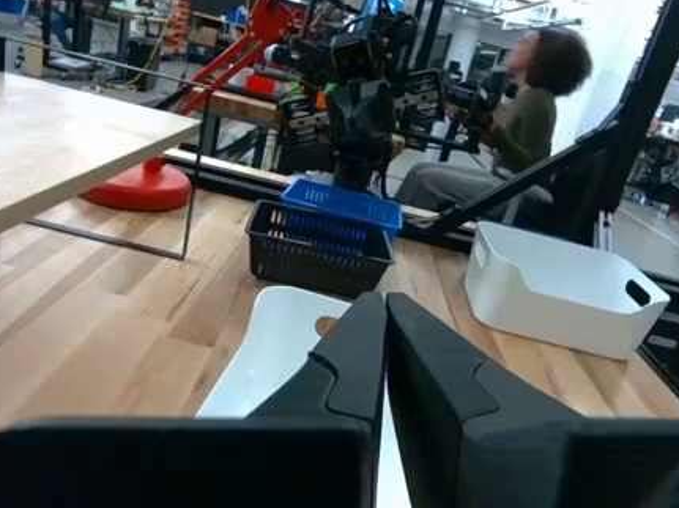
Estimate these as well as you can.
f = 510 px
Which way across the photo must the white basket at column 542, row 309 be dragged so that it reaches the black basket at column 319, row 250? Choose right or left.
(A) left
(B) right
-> A
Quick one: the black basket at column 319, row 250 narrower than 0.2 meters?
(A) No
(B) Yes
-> B
